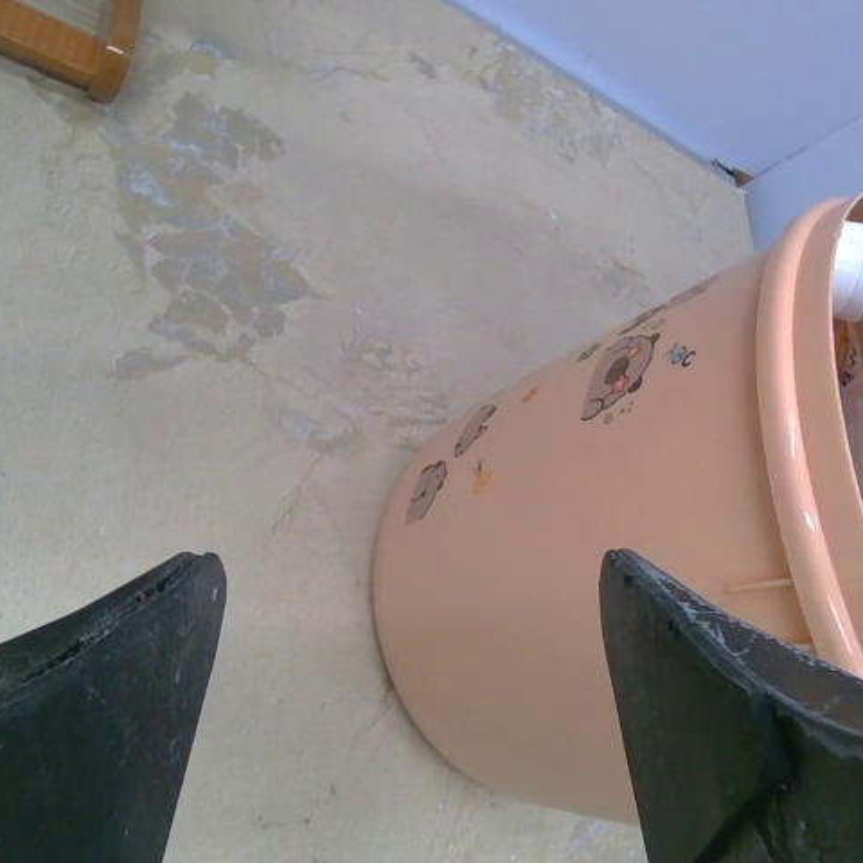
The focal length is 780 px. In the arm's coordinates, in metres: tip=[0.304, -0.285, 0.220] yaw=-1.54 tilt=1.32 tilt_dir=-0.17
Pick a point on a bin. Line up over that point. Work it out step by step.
Bin: pixel (662, 448)
Spot straight below the gripper: (96, 667)
Offset right in the image ≈ 0.104 m
Offset up in the image ≈ 0.056 m
Image right, in the arm's axes = (cos(yaw), sin(yaw)) = (cos(-1.54), sin(-1.54)) = (0.031, -1.000)
Image up, in the arm's axes = (-sin(yaw), cos(yaw)) = (1.000, 0.031)
Move = offset right × image right + offset up × image up = 0.104 × (0.031, -1.000) + 0.056 × (1.000, 0.031) = (0.059, -0.102) m
New position = tip + move = (0.304, -0.285) + (0.059, -0.102) = (0.363, -0.387) m
Length of the move = √(0.059² + (-0.102)²) = 0.118 m
Lined up before moving (within 0.02 m)? 0.118 ≥ 0.02, so no
